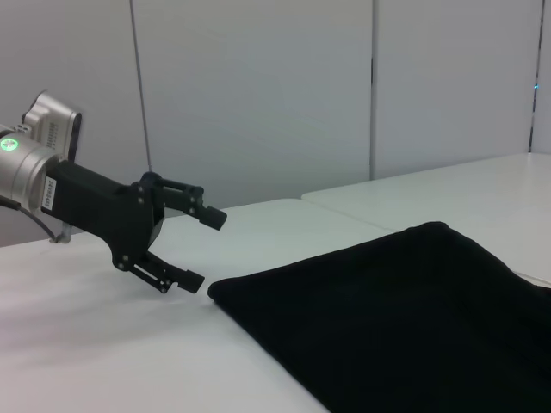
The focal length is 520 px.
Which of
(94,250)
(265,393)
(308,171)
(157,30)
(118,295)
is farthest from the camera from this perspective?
(308,171)

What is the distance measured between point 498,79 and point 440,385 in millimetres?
866

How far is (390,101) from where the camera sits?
0.97 m

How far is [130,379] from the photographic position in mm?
357

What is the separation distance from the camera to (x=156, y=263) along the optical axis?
461 mm

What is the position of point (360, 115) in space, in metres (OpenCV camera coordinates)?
(0.147, -0.170, 0.960)

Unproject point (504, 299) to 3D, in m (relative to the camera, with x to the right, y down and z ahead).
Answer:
(0.188, 0.077, 0.442)

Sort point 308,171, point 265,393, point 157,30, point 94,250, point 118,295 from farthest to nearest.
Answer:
point 308,171 > point 157,30 > point 94,250 > point 118,295 > point 265,393

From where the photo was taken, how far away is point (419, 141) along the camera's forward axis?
3.345 feet

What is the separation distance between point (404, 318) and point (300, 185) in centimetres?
56.3

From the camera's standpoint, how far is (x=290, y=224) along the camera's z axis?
704mm

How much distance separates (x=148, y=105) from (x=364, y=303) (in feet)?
1.80

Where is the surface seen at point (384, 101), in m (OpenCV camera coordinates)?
(0.192, -0.199, 0.967)

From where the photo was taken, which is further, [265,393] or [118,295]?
[118,295]

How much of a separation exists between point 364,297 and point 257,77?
528 millimetres

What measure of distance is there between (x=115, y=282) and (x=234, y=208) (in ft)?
0.97

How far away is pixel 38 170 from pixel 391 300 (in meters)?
0.31

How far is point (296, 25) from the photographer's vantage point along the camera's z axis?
870 millimetres

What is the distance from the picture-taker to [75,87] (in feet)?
2.68

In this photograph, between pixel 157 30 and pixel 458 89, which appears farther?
pixel 458 89

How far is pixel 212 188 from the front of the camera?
0.92m

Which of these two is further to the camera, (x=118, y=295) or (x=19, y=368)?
(x=118, y=295)

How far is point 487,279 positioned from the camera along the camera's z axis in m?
0.46
